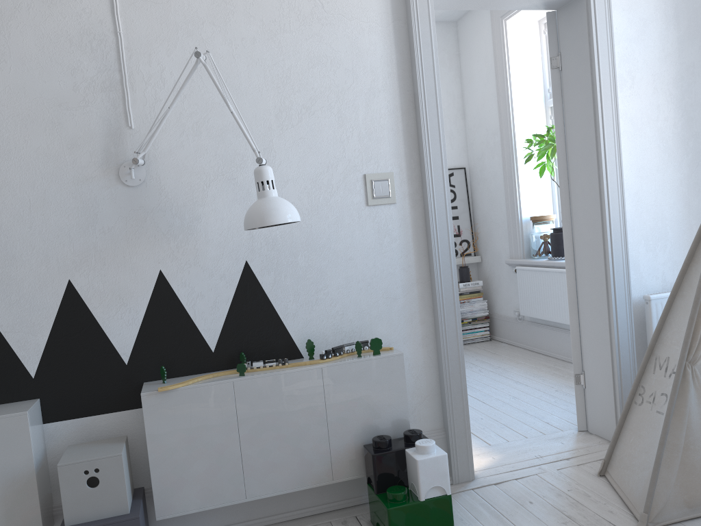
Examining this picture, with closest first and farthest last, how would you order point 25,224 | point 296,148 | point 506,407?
1. point 25,224
2. point 296,148
3. point 506,407

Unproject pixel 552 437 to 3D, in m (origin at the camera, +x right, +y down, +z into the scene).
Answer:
(0.99, 0.84, 2.98)

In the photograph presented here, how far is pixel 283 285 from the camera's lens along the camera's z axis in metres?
2.39

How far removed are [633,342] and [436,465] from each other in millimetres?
1245

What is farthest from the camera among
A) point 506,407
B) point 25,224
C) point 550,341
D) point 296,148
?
point 550,341

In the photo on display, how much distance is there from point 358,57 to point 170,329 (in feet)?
4.26

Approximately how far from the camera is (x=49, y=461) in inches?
86.1

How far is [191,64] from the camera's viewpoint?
7.45 feet

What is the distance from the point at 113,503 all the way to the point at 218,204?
1.10 metres

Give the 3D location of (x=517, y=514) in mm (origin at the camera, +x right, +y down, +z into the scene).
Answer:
(623, 921, 2267)

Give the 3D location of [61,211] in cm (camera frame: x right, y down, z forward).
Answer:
(-103, -20, 217)

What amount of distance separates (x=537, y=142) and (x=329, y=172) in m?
2.72

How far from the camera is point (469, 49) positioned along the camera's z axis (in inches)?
213

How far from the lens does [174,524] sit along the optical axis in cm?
228

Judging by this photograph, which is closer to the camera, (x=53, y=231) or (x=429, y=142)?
(x=53, y=231)

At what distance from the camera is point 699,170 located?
2.91m

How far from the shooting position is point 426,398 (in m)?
2.57

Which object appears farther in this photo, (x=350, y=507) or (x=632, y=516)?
(x=350, y=507)

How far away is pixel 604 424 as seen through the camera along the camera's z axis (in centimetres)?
288

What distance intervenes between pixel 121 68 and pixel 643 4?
2.31m

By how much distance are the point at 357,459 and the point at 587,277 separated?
1416mm

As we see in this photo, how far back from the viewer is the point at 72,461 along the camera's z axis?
77.6 inches
